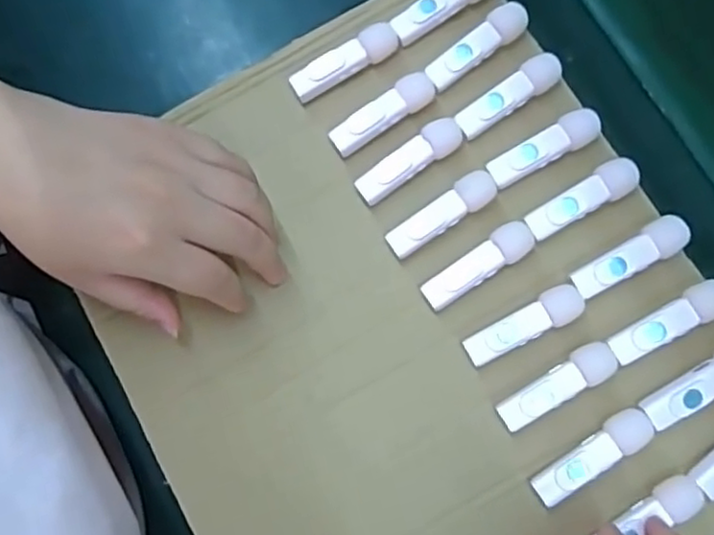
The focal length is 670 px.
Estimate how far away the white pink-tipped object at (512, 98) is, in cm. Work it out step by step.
Edge pixels: (459, 127), (559, 60)
Actual span parallel to the image plane ≈ 6.6 cm
Span in the image = √((559 − 459)² + (127 − 60)²) = 120 px
Distance from the camera = focal length × actual span ÷ span in the image = 670 × 6.6 ÷ 120 = 36.9 cm
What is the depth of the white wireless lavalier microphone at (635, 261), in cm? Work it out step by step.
Edge pixels: (578, 291), (686, 224)
Actual span parallel to the image plane ≈ 6.7 cm
Span in the image = √((686 − 578)² + (291 − 224)²) = 127 px
Distance from the camera = focal length × actual span ÷ span in the image = 670 × 6.7 ÷ 127 = 35.3 cm
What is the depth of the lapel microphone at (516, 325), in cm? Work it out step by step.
Edge pixels: (466, 352), (581, 295)
Actual span parallel to the image plane ≈ 6.7 cm
Span in the image = √((581 − 466)² + (352 − 295)²) = 128 px
Distance from the camera = focal length × actual span ÷ span in the image = 670 × 6.7 ÷ 128 = 35.1 cm
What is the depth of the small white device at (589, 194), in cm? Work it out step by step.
Edge pixels: (530, 230), (637, 167)
Actual span parallel to the image plane ≈ 6.7 cm
Span in the image = √((637 − 530)² + (230 − 167)²) = 124 px
Distance from the camera = focal length × actual span ÷ span in the image = 670 × 6.7 ÷ 124 = 36.2 cm
